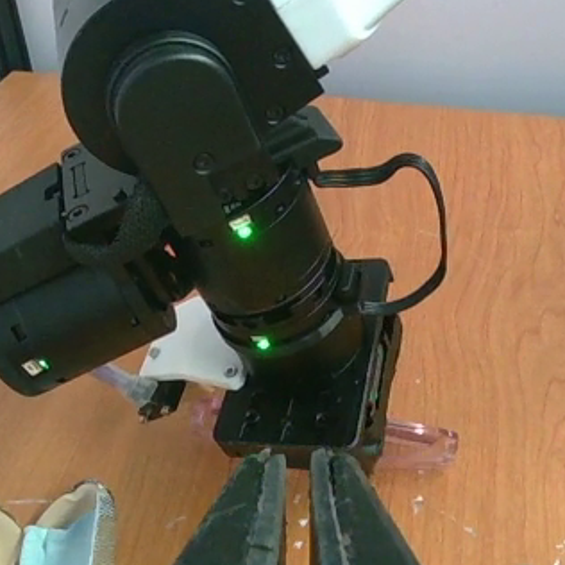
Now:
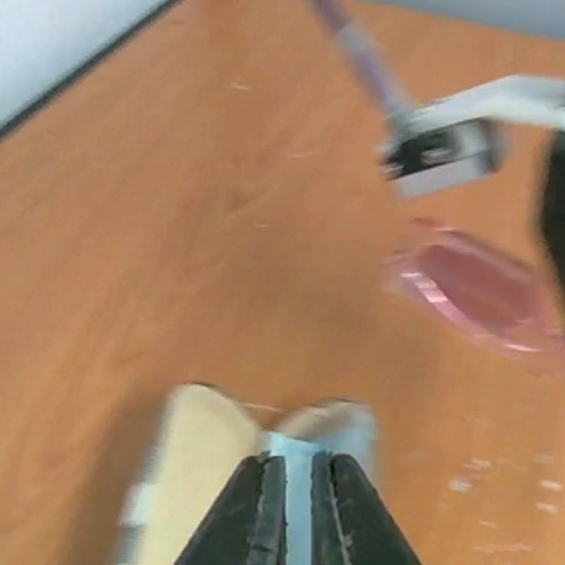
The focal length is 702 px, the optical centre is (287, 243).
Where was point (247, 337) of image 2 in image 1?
[19, 434]
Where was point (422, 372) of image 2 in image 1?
[187, 438]
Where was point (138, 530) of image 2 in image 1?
out of view
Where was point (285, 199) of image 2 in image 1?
hidden
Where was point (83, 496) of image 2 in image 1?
out of view
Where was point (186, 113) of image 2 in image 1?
out of view
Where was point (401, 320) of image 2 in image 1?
hidden
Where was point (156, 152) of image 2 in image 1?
out of view
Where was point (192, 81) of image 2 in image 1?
out of view
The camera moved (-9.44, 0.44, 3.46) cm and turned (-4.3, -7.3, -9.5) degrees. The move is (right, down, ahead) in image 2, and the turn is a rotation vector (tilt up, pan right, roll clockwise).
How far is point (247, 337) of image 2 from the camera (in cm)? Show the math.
In image 1: (19, 434)
Lens distortion: small
Corrected for the turn = (19, 434) rotated by (4.3, 7.3, 9.5) degrees = (98, 335)
Disparity in x = 98 - 247 = -149 px
Pixels from centre = 98 - 287 = -189 px
Depth = (focal length × move right - pixels from centre × move ahead) / disparity = (702 × (-9.44) - (-189) × 3.46) / (-149) = (-6626.88 - (-653.94)) / (-149) = -5972.94 / (-149) = 40.1 cm
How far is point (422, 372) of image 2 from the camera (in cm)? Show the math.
In image 1: (187, 438)
Lens distortion: small
Corrected for the turn = (187, 438) rotated by (4.3, 7.3, 9.5) degrees = (252, 369)
Disparity in x = 252 - 422 = -170 px
Pixels from centre = 252 - 287 = -35 px
Depth = (focal length × move right - pixels from centre × move ahead) / disparity = (702 × (-9.44) - (-35) × 3.46) / (-170) = (-6626.88 - (-121.1)) / (-170) = -6505.78 / (-170) = 38.3 cm
